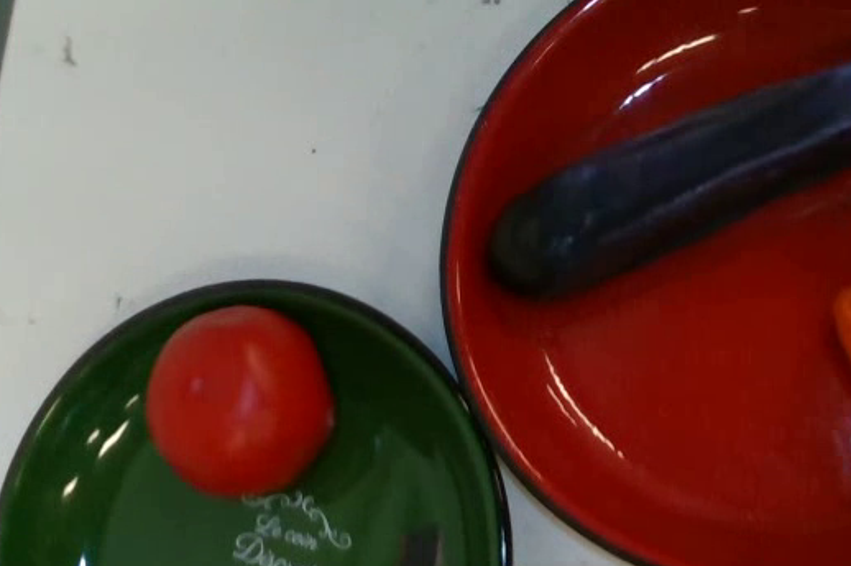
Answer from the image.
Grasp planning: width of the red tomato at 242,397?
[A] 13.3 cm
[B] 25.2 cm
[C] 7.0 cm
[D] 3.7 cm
C

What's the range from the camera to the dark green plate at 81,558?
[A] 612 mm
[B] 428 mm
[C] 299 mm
B

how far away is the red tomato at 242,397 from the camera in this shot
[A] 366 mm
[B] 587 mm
A

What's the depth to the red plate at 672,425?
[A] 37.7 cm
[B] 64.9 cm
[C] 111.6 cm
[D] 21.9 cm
A

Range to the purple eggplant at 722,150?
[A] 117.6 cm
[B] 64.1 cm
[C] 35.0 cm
C

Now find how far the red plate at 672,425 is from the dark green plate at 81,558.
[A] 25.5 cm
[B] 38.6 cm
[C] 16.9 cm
A

